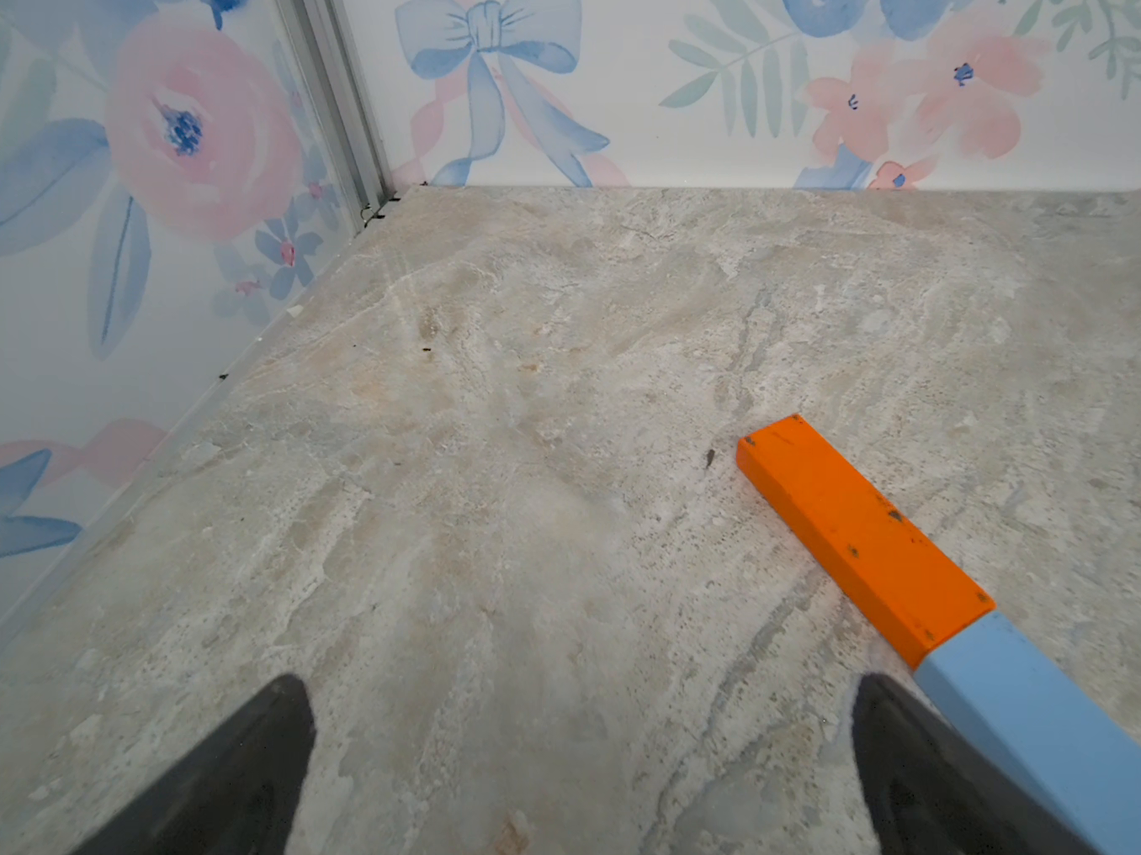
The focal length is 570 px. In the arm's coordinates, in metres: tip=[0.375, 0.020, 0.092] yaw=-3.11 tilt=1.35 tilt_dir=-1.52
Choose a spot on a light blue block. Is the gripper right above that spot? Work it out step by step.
Light blue block: pixel (1054, 745)
Spot straight below the gripper: (612, 844)
Error right in the picture ≈ 0.113 m
Error up in the picture ≈ 0.013 m
Picture right, in the arm's axes = (cos(yaw), sin(yaw)) = (cos(-3.11), sin(-3.11)) = (-1.000, -0.032)
Picture up, in the arm's axes = (-sin(yaw), cos(yaw)) = (0.032, -1.000)
Move = error right × picture right + error up × picture up = 0.113 × (-1.000, -0.032) + 0.013 × (0.032, -1.000) = (-0.113, -0.017) m
Goal = tip + move = (0.375, 0.020) + (-0.113, -0.017) = (0.262, 0.003) m
Distance to move = √((-0.113)² + (-0.017)²) = 0.114 m
Lined up (within 0.02 m)? 0.114 ≥ 0.02, so no
